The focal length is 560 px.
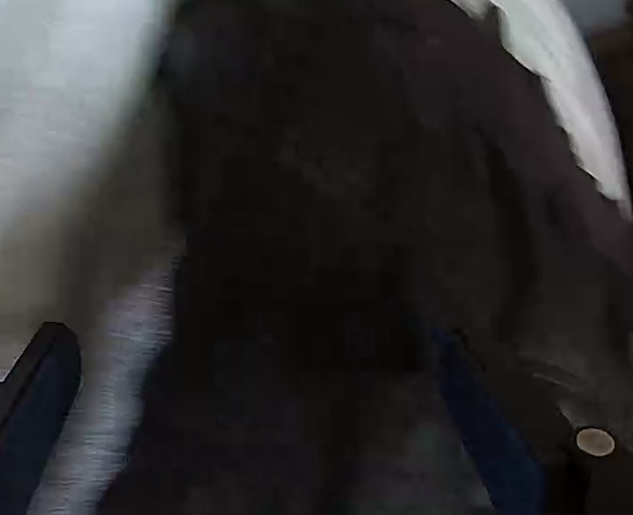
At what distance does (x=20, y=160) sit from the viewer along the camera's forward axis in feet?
0.387

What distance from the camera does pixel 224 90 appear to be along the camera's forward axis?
155 mm

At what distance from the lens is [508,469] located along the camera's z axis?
8.3 cm

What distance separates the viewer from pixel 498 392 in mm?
91

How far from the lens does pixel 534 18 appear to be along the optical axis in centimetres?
50.8

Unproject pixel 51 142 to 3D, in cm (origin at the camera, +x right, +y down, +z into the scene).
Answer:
(-6.6, -2.8, 12.5)

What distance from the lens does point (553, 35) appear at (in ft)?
1.838

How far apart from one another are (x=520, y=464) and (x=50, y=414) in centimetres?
8.0

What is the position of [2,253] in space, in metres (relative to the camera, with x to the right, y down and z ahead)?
(-0.072, 0.001, 0.113)

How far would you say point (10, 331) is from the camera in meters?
0.114

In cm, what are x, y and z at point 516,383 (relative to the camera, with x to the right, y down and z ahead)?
(3.5, 2.3, 9.3)

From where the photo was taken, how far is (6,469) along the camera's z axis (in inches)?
2.80

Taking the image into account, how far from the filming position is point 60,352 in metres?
0.098
